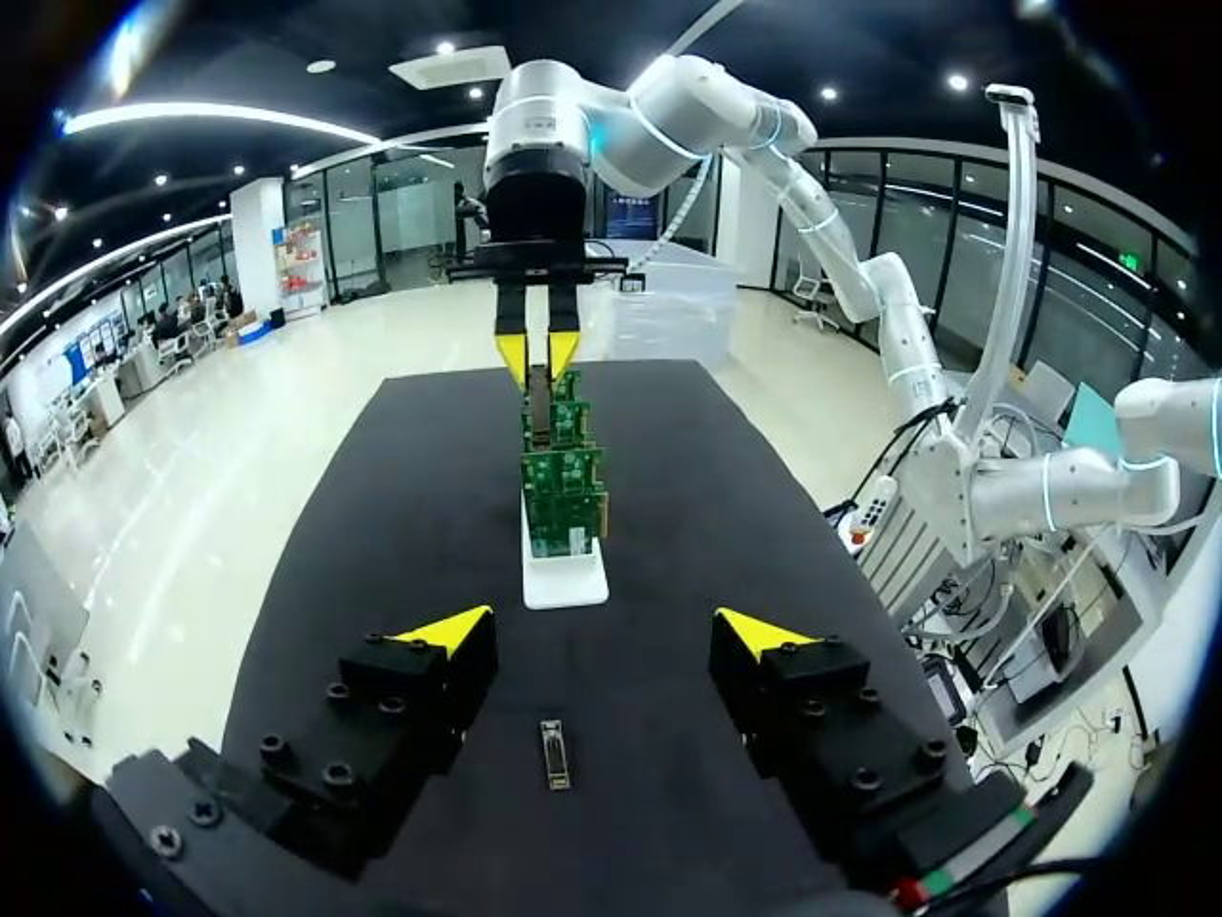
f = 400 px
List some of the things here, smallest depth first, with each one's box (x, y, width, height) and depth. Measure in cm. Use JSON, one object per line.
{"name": "small metal connector", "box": [540, 720, 31, 71], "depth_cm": 24.7}
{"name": "green circuit board", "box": [521, 371, 86, 187], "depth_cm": 32.2}
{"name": "white plastic stand", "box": [521, 499, 88, 110], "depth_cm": 37.7}
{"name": "white office chair", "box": [792, 264, 50, 68], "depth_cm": 433.4}

